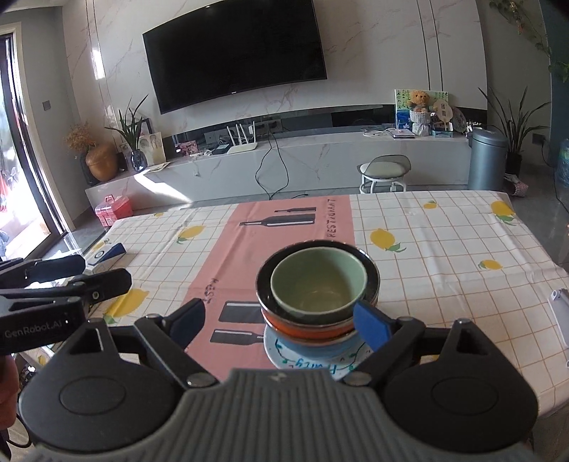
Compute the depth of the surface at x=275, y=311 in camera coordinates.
230 mm
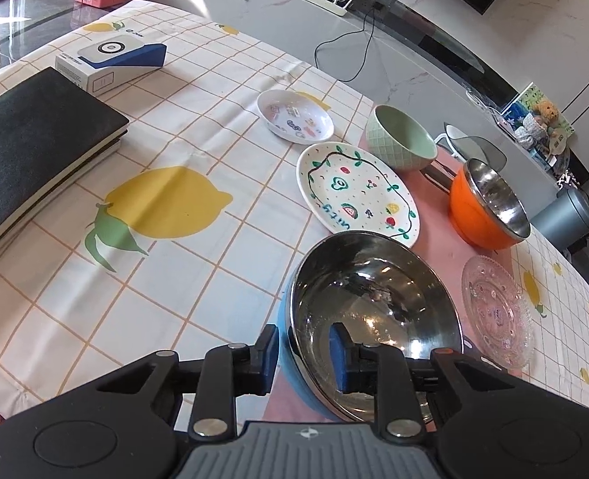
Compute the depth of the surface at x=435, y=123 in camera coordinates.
1330 mm
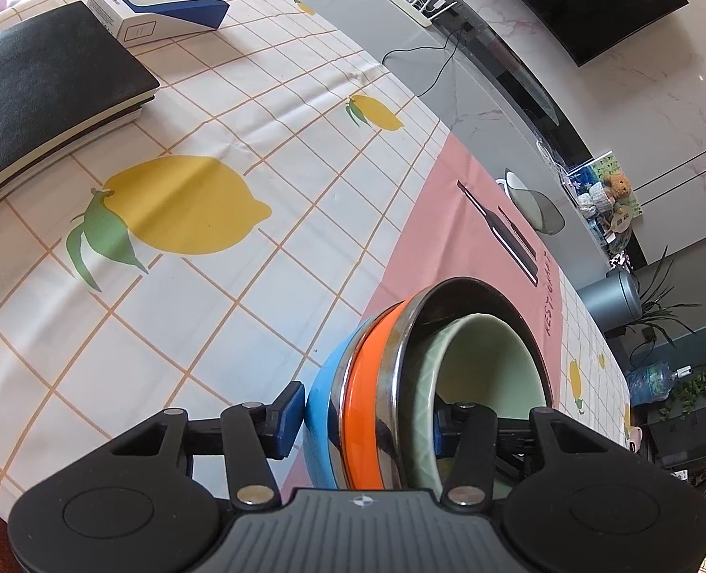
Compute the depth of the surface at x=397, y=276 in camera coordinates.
263 mm
